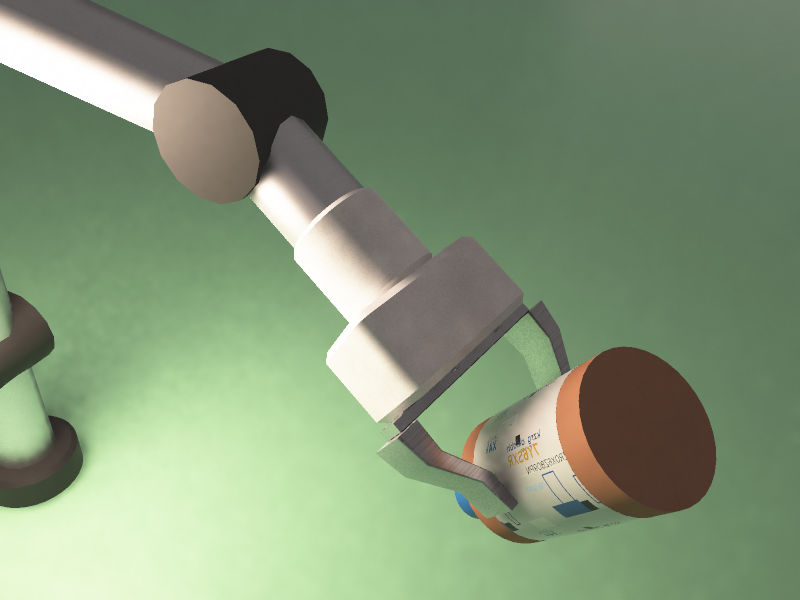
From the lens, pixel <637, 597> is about 535 mm away.
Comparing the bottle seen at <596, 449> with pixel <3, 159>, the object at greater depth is pixel <3, 159>.
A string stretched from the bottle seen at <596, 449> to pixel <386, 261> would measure 123 mm.
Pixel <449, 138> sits 1306 mm from the camera.
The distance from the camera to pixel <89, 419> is 620 mm.
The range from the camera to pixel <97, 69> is 298 mm.
